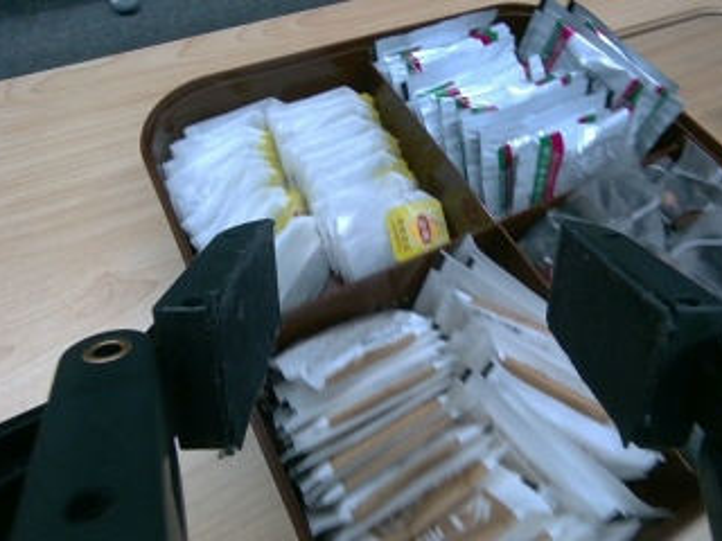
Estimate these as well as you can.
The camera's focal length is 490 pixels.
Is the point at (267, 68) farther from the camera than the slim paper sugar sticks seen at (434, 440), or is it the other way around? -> the point at (267, 68)
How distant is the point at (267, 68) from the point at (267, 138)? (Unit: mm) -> 34 millimetres
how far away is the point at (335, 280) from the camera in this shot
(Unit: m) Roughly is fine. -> 0.24 metres
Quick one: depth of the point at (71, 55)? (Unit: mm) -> 1331 millimetres
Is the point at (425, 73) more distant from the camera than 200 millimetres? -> yep
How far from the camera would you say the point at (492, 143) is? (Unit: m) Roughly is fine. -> 0.23 metres
